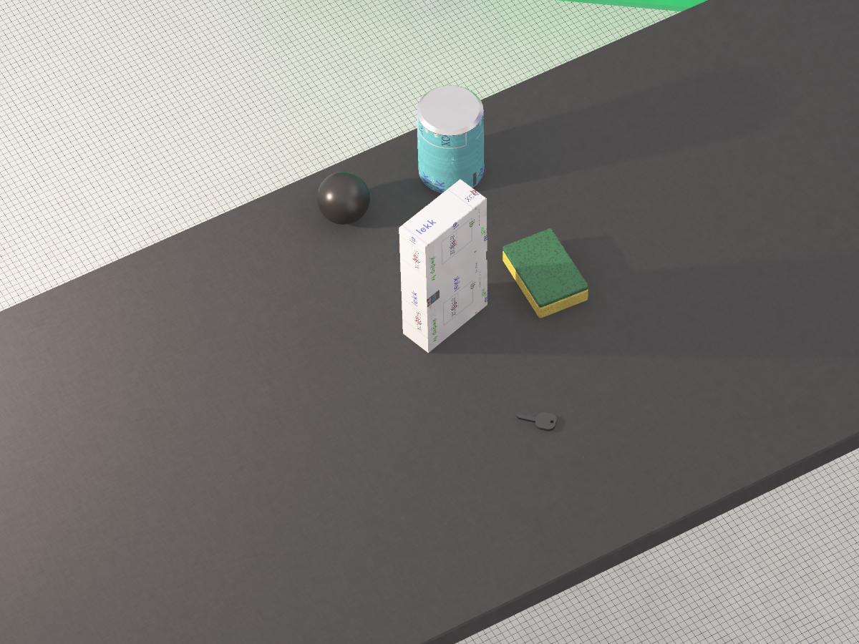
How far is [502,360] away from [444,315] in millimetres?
81

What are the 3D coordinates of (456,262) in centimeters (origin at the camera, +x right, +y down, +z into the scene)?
(2.9, -6.4, 427.5)

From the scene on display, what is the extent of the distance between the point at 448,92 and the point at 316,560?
582 millimetres

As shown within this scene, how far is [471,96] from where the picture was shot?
442.9cm

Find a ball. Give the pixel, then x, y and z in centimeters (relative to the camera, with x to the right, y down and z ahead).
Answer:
[343,197], at (-9.6, -13.8, 441.7)

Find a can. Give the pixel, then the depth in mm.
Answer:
(450, 137), 4403 mm

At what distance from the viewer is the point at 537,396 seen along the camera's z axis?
14.139ft

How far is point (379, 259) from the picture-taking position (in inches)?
174.41

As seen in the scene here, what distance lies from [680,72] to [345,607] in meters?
0.827

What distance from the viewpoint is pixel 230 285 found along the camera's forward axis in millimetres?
4411

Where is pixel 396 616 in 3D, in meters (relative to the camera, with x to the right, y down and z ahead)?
(-0.034, 0.306, 4.137)

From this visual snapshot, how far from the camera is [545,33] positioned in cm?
561.4

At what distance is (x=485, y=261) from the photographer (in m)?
4.325

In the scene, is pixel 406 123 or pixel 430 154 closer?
pixel 430 154

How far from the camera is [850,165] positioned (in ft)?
14.769

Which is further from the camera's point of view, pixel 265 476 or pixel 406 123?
pixel 406 123

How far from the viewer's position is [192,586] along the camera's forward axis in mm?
4165

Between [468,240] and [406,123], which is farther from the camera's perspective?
[406,123]

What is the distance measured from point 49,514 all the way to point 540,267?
0.610 meters
